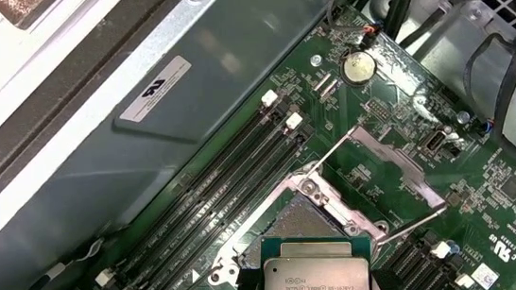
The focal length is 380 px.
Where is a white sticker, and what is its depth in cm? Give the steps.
Position in the image: (178, 67)
Edges: (128, 120), (185, 59)
Size in the image = √((185 − 128)² + (120 − 59)²) = 83 px
Physical size ≈ 3.0 cm
Depth = focal length × physical size ÷ size in the image = 380 × 3.0 ÷ 83 = 13.7 cm
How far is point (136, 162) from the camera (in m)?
0.177
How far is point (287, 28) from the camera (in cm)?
21.0
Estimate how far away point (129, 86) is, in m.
0.096
